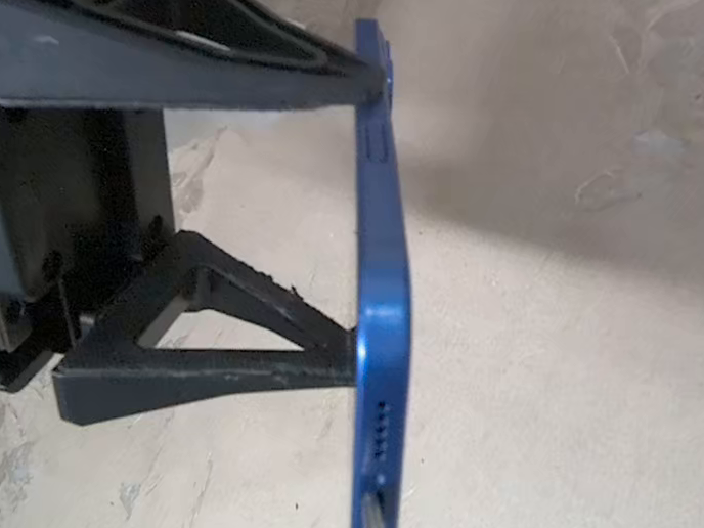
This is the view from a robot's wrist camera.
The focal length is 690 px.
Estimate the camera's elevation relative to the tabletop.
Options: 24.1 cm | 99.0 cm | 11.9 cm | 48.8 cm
24.1 cm
